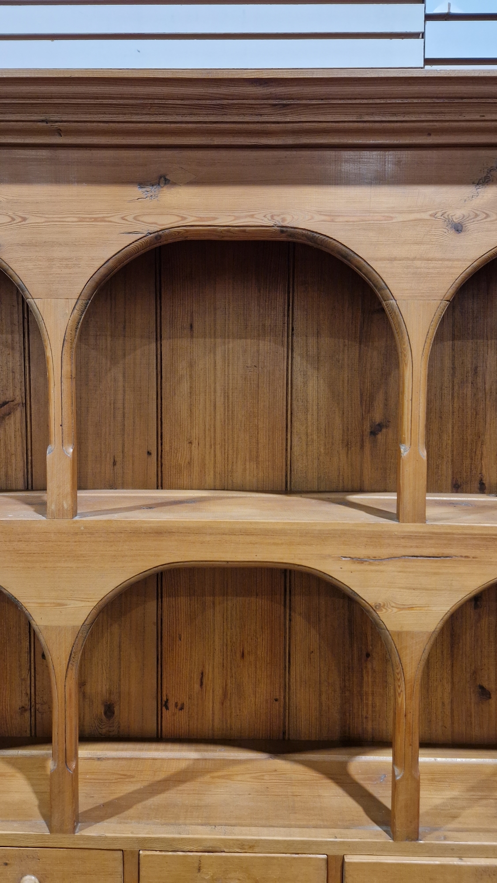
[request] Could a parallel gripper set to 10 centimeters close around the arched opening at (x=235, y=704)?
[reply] no
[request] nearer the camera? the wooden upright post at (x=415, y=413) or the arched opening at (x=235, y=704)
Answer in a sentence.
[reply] When the wooden upright post at (x=415, y=413) and the arched opening at (x=235, y=704) are compared by distance to the camera, the closer is the wooden upright post.
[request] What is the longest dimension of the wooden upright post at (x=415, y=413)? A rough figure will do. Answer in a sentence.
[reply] The overall length of the wooden upright post at (x=415, y=413) works out to 21 centimeters.
